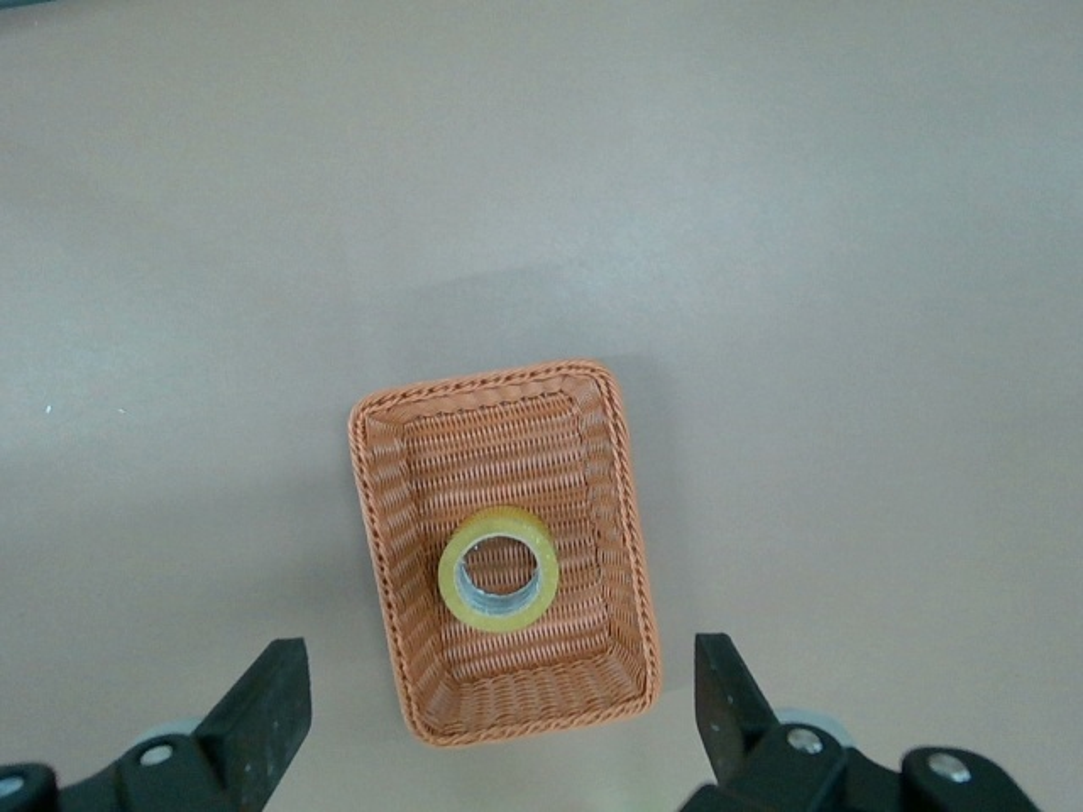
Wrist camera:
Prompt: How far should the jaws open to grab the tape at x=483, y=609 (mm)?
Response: 109

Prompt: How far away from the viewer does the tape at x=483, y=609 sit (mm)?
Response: 616

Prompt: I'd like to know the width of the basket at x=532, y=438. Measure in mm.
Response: 243

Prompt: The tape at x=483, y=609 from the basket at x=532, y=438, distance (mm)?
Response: 167

